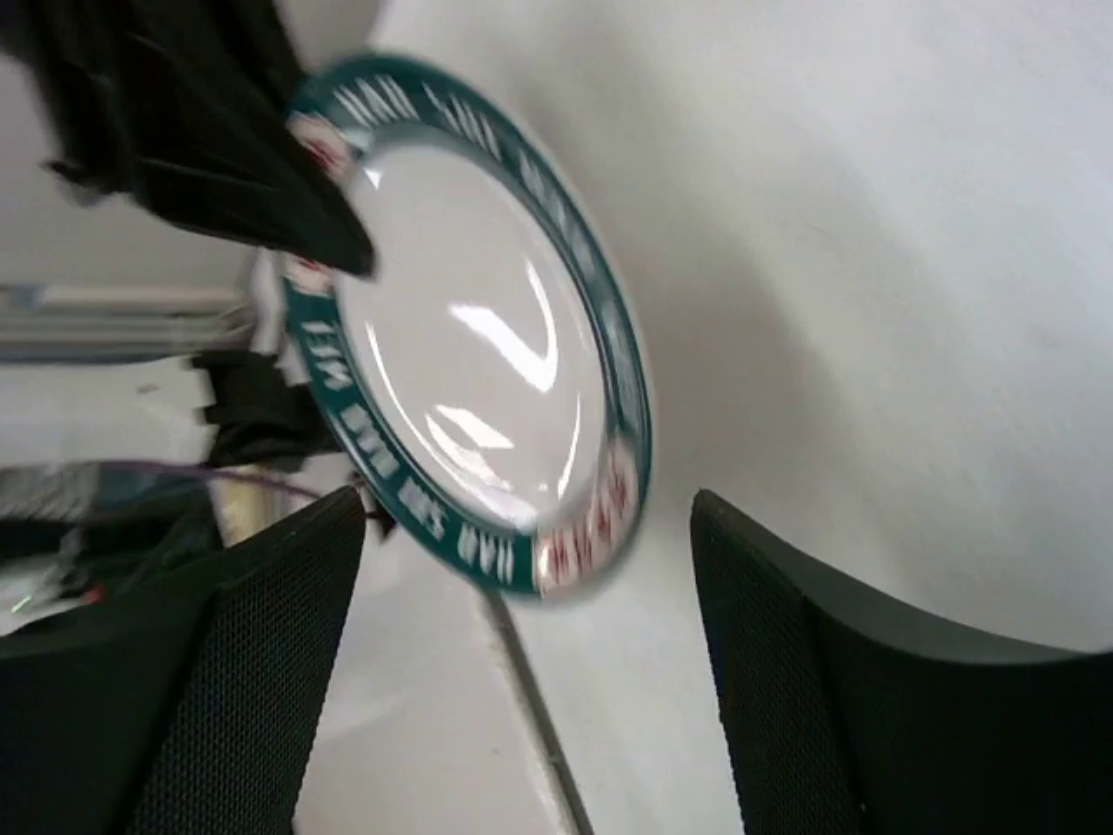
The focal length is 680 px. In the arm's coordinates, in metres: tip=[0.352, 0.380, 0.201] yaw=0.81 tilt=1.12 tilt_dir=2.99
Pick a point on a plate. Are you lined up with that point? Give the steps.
Plate: at (477, 373)
Spot straight below the gripper: (891, 457)
Error right in the picture ≈ -0.081 m
Error up in the picture ≈ 0.030 m
Picture right, in the arm's axes = (cos(yaw), sin(yaw)) = (cos(0.81), sin(0.81)) = (0.689, 0.724)
Picture up, in the arm's axes = (-sin(yaw), cos(yaw)) = (-0.724, 0.689)
Move = error right × picture right + error up × picture up = -0.081 × (0.689, 0.724) + 0.030 × (-0.724, 0.689) = (-0.078, -0.038) m
New position = tip + move = (0.352, 0.380) + (-0.078, -0.038) = (0.274, 0.342) m
Length of the move = √((-0.078)² + (-0.038)²) = 0.087 m
Lined up (within 0.02 m)? 0.087 ≥ 0.02, so no
